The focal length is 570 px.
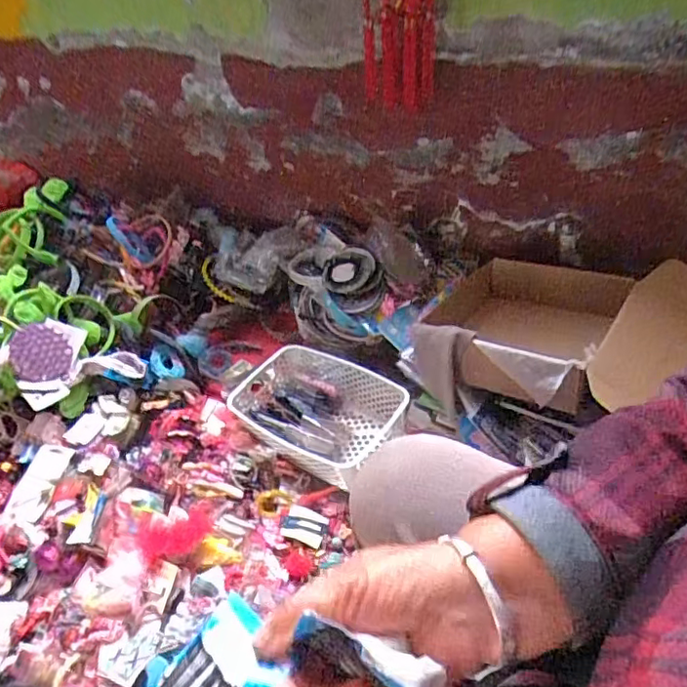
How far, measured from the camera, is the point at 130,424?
106.9 cm

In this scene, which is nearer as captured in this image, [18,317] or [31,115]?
[18,317]

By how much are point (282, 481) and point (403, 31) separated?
2.865 feet

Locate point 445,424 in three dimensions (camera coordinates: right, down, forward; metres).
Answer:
(0.179, 0.141, 1.008)

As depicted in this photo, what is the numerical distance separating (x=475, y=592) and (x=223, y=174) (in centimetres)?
143.5

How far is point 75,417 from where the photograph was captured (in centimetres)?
105.0

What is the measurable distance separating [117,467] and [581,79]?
112.3 centimetres

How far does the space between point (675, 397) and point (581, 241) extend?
101.9 centimetres

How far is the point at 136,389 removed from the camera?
1.094m

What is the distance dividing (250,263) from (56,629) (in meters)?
0.774

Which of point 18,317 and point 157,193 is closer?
point 18,317

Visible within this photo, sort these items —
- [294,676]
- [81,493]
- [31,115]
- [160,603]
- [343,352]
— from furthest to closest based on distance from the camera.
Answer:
[31,115] > [343,352] > [81,493] > [160,603] > [294,676]

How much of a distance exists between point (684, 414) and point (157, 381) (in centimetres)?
96.5

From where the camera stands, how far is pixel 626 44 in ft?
3.274

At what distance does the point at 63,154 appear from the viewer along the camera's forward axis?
1.703m

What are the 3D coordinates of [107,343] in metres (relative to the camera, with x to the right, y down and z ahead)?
(-0.463, -0.001, 1.127)

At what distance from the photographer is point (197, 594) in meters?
0.780

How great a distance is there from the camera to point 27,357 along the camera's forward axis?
101.2 centimetres

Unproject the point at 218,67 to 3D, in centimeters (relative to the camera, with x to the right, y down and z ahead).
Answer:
(-29.0, -63.8, 132.8)

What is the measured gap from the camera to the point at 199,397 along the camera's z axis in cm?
113.6

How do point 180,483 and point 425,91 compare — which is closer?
point 180,483

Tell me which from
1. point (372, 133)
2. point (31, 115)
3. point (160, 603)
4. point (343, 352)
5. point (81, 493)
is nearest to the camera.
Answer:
point (160, 603)

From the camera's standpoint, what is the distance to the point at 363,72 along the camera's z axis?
1292 millimetres
